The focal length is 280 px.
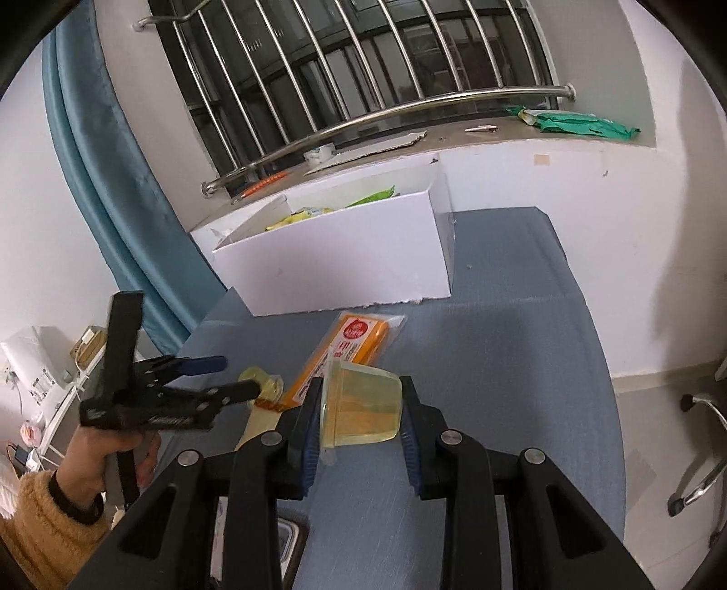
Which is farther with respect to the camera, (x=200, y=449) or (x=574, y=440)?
(x=200, y=449)

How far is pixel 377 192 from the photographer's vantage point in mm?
423

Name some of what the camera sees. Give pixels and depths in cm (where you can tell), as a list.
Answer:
- white box [346,254]: 28.4 cm
- steel rail [384,112]: 70.6 cm
- clear yellow jelly cup [361,411]
- blue-grey table [500,363]: 20.6 cm

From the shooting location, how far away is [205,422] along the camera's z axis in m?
0.18

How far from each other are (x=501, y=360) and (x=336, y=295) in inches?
7.70

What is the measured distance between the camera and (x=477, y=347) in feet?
0.75

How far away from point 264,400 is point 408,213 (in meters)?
0.21

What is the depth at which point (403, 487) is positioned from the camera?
0.528 ft

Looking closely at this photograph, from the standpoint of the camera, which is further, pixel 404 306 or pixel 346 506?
pixel 404 306

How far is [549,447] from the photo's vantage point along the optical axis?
0.462ft

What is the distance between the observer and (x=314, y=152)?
70.8 centimetres

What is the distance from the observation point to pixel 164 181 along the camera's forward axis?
0.65 metres

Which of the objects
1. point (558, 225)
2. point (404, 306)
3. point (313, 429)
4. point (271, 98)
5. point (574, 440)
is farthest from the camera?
point (271, 98)

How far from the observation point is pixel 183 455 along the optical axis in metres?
0.06

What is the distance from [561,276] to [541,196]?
227mm

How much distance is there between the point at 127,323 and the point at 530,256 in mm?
413

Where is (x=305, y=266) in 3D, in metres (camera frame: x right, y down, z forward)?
(-0.059, -0.053, 0.307)

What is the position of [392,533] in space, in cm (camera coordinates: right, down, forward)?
(2.2, 14.1, 13.7)
